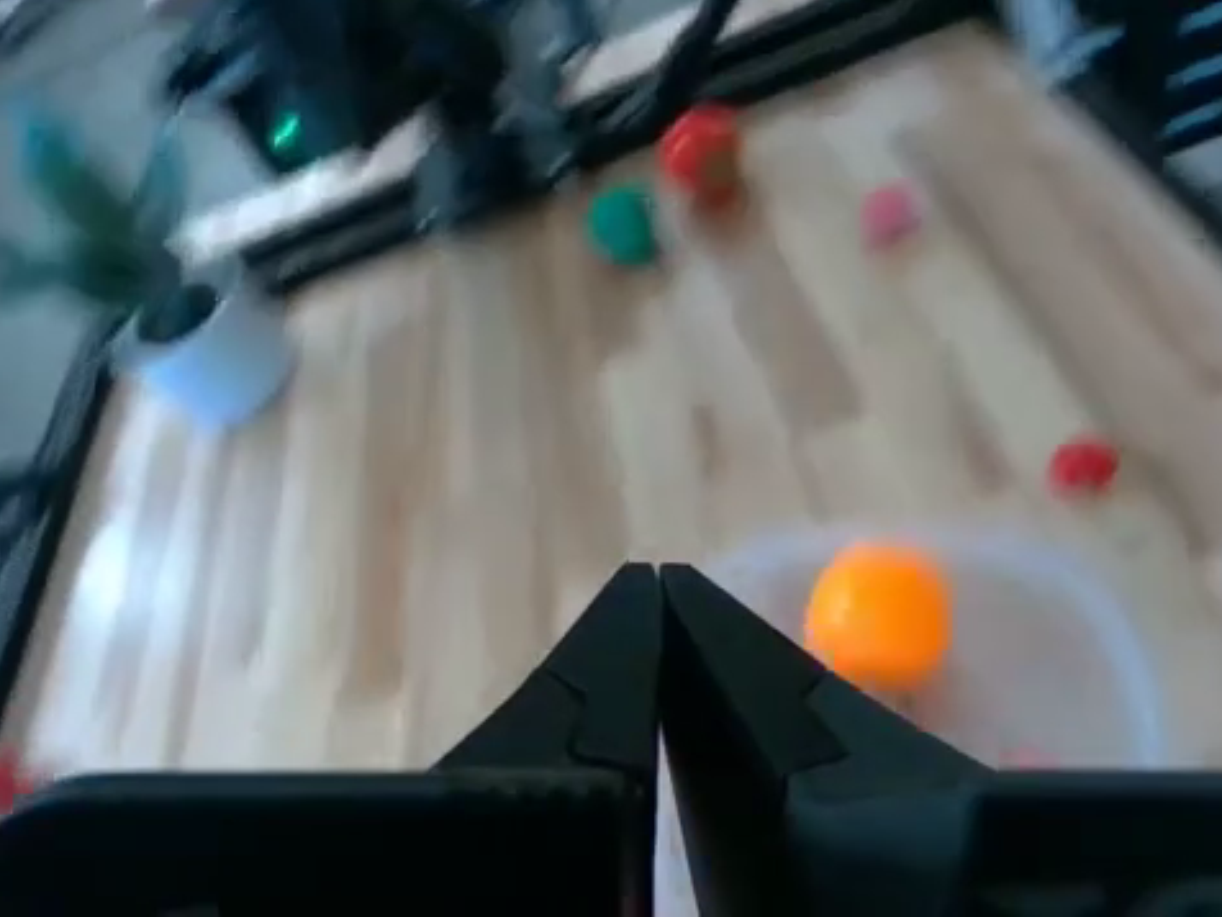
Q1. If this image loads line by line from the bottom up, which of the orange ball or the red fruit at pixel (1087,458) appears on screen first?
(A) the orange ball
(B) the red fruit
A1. A

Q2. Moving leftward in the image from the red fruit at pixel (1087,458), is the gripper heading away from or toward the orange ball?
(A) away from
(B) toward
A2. B

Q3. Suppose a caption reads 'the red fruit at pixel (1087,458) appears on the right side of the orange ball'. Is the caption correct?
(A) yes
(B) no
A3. A

